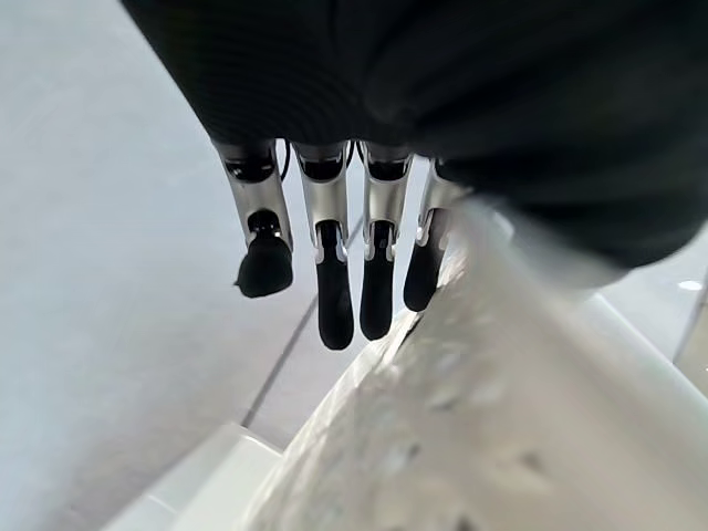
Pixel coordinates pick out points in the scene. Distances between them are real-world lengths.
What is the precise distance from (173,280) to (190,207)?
118 millimetres

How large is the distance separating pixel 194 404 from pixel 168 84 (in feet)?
1.676

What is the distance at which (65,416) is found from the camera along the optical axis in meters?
0.480

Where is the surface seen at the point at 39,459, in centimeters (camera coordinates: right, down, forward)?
(-43.9, 24.0, 46.7)

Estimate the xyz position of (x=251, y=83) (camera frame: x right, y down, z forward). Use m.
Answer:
(-0.021, -0.038, 0.066)

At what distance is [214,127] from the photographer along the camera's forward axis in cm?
8.2

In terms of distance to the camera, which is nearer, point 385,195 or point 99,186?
point 385,195

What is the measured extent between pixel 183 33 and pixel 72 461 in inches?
24.51

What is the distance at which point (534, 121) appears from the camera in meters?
0.060

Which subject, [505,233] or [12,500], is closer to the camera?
[505,233]

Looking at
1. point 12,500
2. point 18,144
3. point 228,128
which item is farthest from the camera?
point 18,144

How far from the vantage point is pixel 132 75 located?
56.4 cm

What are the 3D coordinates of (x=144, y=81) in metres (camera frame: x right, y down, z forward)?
(-0.352, -0.330, 0.564)

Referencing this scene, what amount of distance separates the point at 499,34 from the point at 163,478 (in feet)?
1.992

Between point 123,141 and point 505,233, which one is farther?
point 123,141

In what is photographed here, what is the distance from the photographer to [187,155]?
0.557 m

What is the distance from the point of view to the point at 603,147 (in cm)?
9.0

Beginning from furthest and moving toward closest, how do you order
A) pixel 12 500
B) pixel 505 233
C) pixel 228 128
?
pixel 12 500, pixel 505 233, pixel 228 128

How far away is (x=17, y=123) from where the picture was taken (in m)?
0.533

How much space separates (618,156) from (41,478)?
69.2 centimetres

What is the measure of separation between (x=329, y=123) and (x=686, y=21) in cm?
7.1

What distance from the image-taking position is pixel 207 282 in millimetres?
531

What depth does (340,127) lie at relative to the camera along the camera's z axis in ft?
0.250
